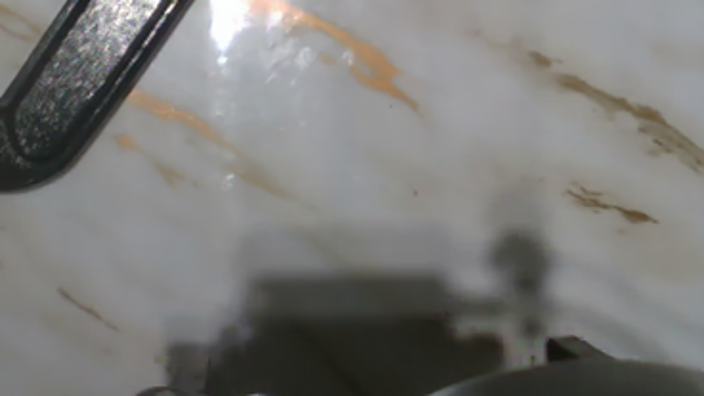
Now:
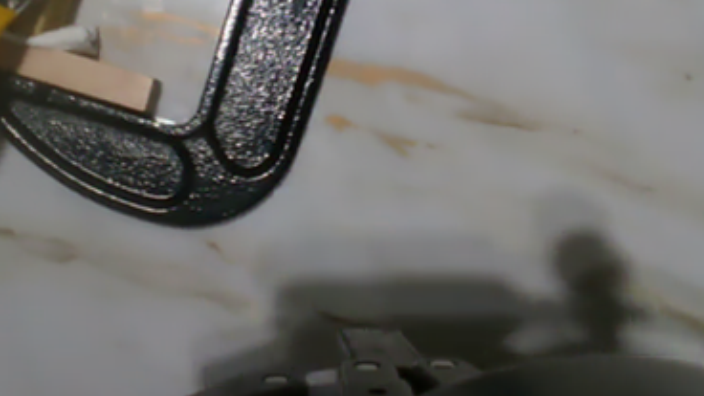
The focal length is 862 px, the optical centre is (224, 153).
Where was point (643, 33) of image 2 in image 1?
[385, 143]
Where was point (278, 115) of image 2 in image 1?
[71, 120]
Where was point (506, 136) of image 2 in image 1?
[253, 193]
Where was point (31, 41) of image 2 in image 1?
out of view
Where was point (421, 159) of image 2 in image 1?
[180, 191]
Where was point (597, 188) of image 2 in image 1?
[313, 256]
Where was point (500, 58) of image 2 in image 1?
[267, 128]
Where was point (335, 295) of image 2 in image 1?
[77, 281]
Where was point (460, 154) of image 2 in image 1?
[212, 196]
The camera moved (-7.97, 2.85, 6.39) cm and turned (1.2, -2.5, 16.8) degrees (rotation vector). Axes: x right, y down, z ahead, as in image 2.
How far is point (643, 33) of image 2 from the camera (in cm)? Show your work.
Same point in image 1: (385, 143)
Lens distortion: small
Corrected for the turn = (385, 143) rotated by (-1.2, 2.5, -16.8) degrees = (416, 109)
Parallax in x = 416 - 643 = -227 px
Pixels from centre = 416 - 224 = 192 px
Depth = (focal length × move right - pixels from centre × move ahead) / parallax = (862 × (-7.97) - 192 × 6.39) / (-227) = (-6870.14 - 1226.88) / (-227) = -8097.02 / (-227) = 35.7 cm
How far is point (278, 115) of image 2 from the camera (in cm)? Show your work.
Same point in image 1: (71, 120)
Lens distortion: small
Corrected for the turn = (71, 120) rotated by (-1.2, 2.5, -16.8) degrees = (109, 178)
Parallax in x = 109 - 278 = -169 px
Pixels from centre = 109 - 224 = -115 px
Depth = (focal length × move right - pixels from centre × move ahead) / parallax = (862 × (-7.97) - (-115) × 6.39) / (-169) = (-6870.14 - (-734.85)) / (-169) = -6135.29 / (-169) = 36.3 cm
